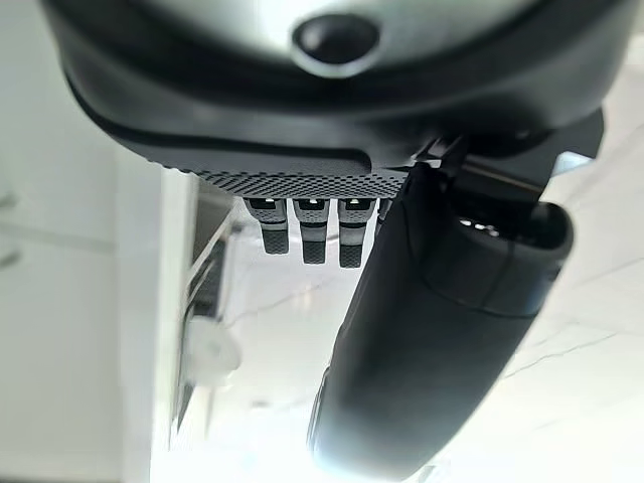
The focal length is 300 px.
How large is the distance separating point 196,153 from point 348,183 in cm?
4.7

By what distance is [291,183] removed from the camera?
100mm

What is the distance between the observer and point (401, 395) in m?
0.06

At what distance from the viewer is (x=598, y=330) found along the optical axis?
1058 millimetres

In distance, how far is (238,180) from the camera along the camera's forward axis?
9.7 cm

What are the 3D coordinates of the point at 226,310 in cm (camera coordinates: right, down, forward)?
(-33.9, 17.3, 94.0)

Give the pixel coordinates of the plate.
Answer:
(208, 351)

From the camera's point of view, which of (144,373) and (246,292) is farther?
(246,292)

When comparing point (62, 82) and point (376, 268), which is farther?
point (62, 82)

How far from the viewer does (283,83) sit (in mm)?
49

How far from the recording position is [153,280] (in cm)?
29.4

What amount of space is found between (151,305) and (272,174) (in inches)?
11.54

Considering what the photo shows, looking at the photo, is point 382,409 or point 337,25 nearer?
point 337,25

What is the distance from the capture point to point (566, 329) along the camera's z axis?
3.418ft

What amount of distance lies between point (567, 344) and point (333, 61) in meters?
1.36

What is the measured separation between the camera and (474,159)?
0.05 m

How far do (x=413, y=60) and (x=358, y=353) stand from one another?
53 millimetres

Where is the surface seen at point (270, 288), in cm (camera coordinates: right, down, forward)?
(-20.4, 10.5, 93.3)
